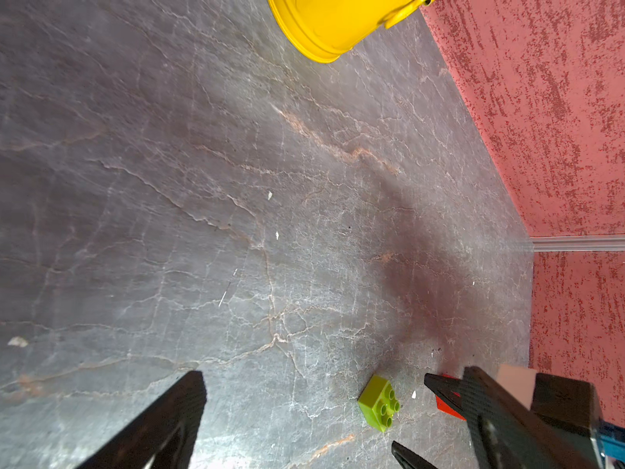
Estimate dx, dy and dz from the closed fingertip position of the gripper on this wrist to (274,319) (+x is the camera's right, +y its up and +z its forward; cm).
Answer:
(-3.6, -1.1, 10.7)

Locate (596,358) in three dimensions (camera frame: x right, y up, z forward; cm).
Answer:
(73.6, -30.0, 62.3)

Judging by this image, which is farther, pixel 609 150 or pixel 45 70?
pixel 609 150

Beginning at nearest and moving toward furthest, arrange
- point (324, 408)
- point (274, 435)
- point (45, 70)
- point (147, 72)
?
point (45, 70) → point (147, 72) → point (274, 435) → point (324, 408)

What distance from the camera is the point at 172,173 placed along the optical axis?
0.541ft

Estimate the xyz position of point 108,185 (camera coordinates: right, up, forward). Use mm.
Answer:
(-105, 24, 146)

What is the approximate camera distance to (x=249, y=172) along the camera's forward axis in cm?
19.5

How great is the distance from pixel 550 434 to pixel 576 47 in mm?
540

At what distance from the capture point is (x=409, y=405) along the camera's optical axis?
311 millimetres

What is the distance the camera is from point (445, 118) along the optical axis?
1.350 ft

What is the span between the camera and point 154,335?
6.14 inches

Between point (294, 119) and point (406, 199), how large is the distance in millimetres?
177

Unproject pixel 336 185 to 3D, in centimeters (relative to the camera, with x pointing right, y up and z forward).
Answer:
(2.4, 4.4, 25.0)

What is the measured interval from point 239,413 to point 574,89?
0.633 metres

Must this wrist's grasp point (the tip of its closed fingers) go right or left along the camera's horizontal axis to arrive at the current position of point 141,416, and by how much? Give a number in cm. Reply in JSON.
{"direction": "left", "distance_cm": 5.4}

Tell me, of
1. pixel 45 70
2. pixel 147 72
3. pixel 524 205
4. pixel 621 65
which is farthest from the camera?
pixel 524 205

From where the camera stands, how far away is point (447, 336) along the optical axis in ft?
1.258

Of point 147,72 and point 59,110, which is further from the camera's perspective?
point 147,72

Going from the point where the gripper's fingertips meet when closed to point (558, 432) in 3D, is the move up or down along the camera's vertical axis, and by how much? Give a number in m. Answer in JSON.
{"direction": "down", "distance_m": 0.045}

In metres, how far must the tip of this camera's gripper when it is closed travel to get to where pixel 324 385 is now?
0.154

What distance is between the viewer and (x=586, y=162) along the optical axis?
0.505 meters

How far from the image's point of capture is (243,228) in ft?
0.626

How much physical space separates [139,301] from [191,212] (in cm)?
5.4

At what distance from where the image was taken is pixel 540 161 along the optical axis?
1.791 feet

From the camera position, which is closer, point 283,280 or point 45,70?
point 45,70

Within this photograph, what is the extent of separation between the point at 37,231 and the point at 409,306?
12.71 inches

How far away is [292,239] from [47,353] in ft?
0.469
